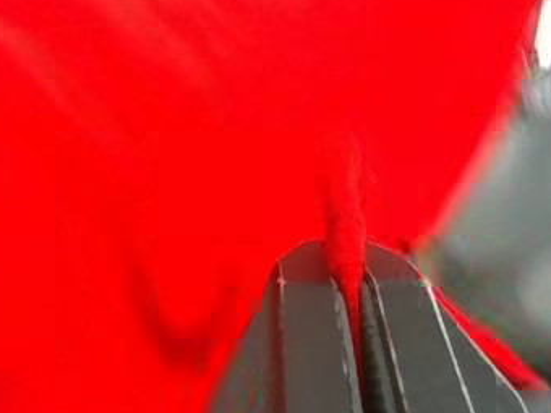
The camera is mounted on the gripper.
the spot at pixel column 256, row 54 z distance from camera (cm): 21.1
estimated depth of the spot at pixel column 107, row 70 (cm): 19.3
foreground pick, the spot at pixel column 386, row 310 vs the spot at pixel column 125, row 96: spot at pixel column 386, row 310
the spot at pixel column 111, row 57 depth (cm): 19.5
